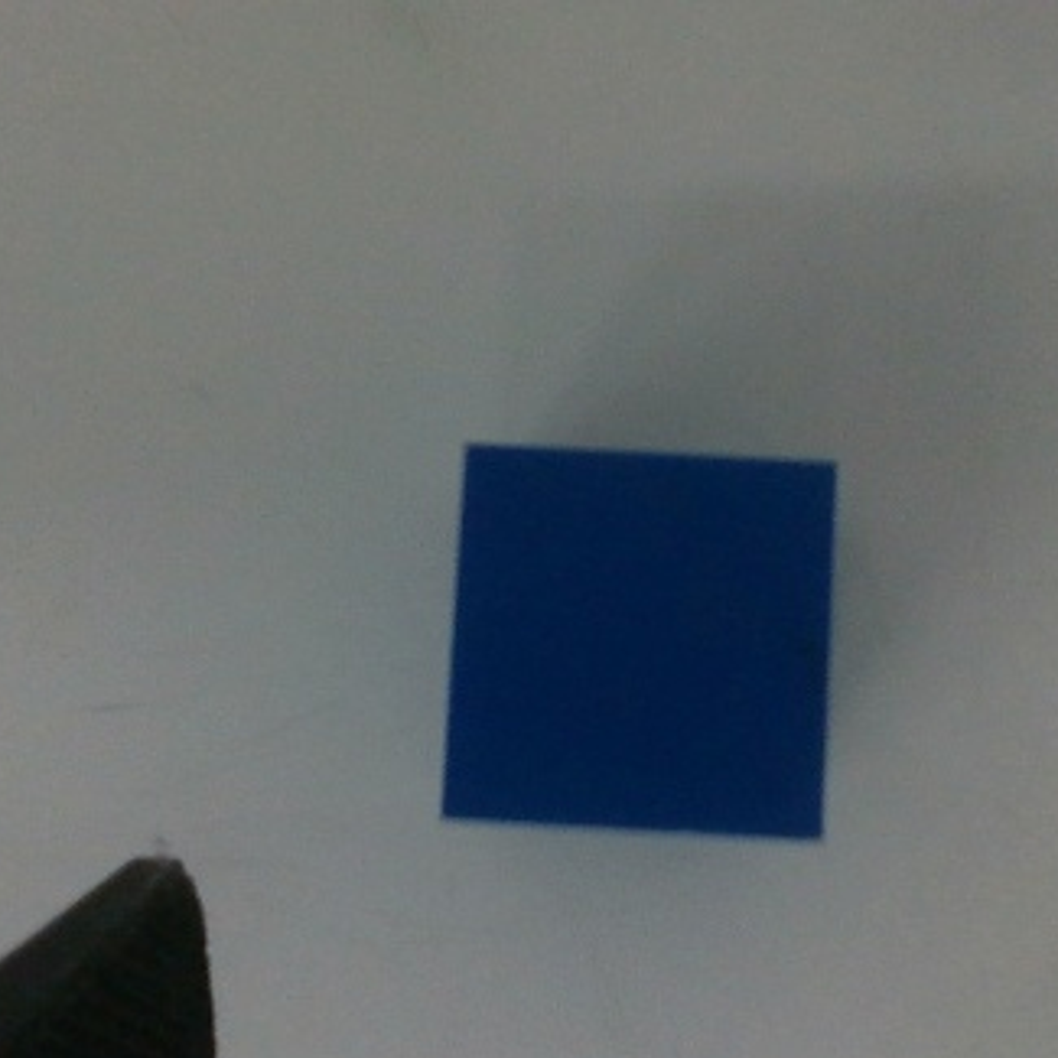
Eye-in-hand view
The breadth of the blue cube is about 1.9in.
From the viewpoint of this photo, the blue cube is 7.4in away.
